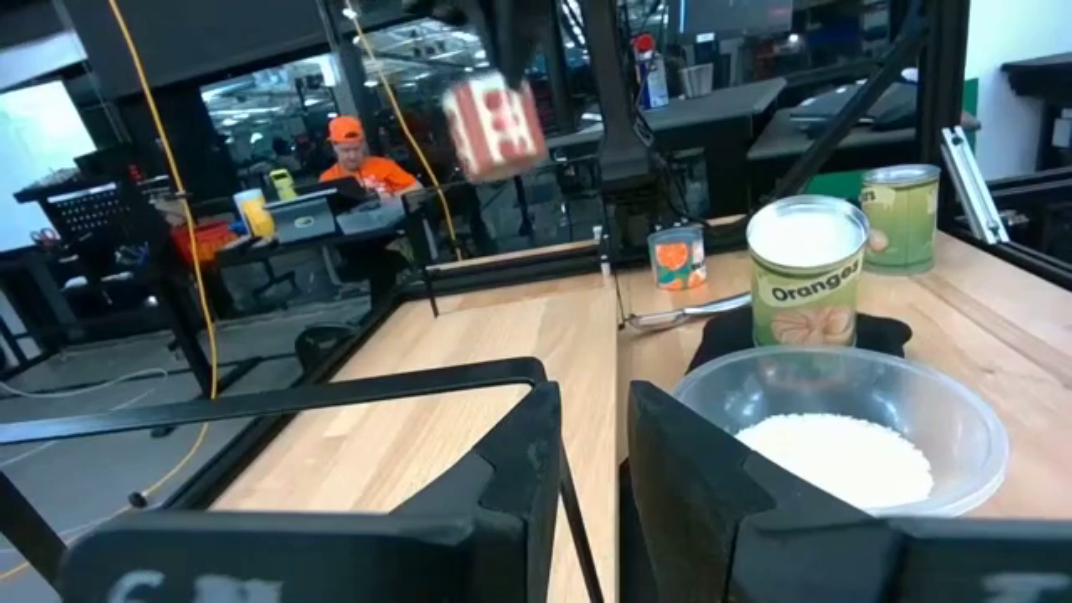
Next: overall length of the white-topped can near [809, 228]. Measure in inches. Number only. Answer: 3.8
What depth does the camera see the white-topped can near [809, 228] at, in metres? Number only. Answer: 0.330
